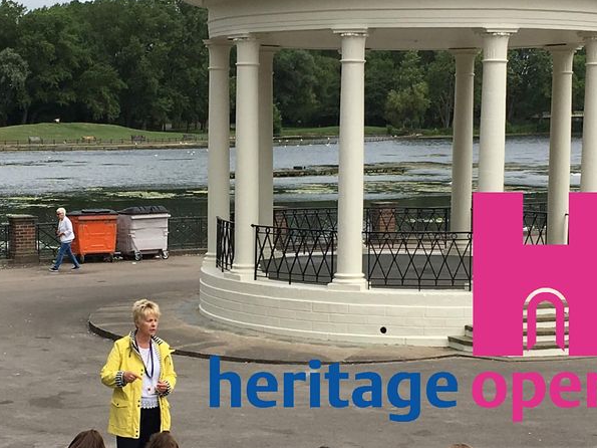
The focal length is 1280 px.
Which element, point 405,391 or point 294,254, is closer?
point 405,391

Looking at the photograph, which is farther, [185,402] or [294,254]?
[294,254]

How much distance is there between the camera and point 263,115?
25015mm

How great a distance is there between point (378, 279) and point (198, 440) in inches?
321

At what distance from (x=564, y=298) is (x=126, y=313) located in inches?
310

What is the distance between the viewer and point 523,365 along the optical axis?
741 inches

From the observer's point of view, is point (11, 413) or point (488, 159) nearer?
point (11, 413)

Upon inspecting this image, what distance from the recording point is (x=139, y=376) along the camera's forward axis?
1088cm

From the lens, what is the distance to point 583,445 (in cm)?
1448

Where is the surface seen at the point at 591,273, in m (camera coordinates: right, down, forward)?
(4.18, 0.71, 18.60)

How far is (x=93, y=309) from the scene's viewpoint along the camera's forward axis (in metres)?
23.8

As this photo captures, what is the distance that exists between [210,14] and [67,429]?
1009 cm

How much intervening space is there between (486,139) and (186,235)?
18.7 metres

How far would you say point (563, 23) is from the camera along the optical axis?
68.1 ft

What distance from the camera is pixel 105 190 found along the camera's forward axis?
7936 centimetres

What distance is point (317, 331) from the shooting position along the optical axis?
20.7m

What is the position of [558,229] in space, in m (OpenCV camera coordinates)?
(4.77, 0.10, 23.87)

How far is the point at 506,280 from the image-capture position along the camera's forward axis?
18.7m

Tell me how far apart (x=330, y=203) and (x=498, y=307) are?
47701 mm

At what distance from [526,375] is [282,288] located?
15.3 ft

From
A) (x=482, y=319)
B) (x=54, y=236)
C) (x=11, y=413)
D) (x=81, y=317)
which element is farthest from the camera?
(x=54, y=236)

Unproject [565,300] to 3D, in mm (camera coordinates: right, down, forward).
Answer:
(4007, 1154, 19545)

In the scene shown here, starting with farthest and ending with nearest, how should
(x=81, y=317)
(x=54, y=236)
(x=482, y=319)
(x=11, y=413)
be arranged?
(x=54, y=236) → (x=81, y=317) → (x=482, y=319) → (x=11, y=413)
